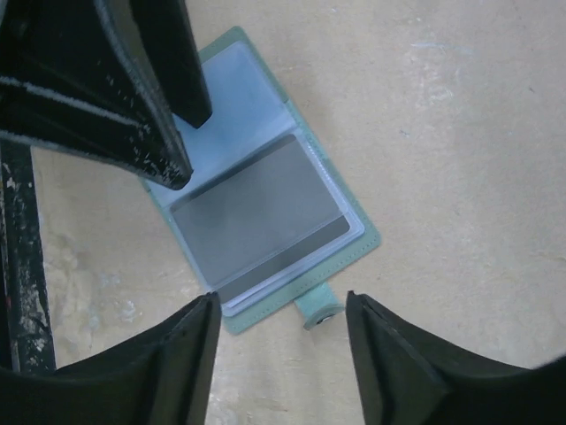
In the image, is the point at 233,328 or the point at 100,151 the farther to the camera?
the point at 233,328

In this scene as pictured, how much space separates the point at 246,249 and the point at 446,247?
11.4cm

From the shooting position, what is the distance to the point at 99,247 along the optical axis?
243 millimetres

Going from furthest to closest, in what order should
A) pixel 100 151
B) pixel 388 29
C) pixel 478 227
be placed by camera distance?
pixel 388 29, pixel 478 227, pixel 100 151

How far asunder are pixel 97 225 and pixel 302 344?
0.148 metres

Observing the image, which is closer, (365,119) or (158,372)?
(158,372)

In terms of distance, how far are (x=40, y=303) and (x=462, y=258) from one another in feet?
0.859

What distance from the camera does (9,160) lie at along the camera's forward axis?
0.260 metres

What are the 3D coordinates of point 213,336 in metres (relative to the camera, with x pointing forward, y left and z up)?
(0.134, 0.024, -0.043)

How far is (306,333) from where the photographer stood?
0.726 ft

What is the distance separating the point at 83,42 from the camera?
5.00 inches

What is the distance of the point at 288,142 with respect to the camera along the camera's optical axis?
0.733ft

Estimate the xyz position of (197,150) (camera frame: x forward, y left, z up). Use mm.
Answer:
(234, 52, 37)

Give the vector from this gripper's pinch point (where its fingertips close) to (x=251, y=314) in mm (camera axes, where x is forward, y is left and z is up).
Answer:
(76, 18, -21)

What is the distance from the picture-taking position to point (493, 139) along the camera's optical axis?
0.724 feet

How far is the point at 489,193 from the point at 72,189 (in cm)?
25.7

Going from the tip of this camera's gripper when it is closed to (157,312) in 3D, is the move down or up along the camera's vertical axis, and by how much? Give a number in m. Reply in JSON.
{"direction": "down", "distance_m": 0.024}

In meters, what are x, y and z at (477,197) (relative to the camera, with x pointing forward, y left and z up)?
(0.218, -0.112, 0.008)

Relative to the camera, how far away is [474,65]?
227mm

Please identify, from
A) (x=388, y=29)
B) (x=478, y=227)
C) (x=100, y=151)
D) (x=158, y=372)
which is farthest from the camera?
(x=388, y=29)

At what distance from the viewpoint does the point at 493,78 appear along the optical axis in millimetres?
225

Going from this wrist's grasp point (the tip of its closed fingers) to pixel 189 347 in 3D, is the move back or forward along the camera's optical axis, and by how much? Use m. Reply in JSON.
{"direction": "back", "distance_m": 0.045}

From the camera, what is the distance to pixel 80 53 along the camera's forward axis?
0.425ft

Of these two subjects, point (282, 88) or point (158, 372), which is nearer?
point (158, 372)

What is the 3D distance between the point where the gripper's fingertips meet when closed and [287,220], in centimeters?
7.9

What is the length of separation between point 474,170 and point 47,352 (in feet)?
0.931
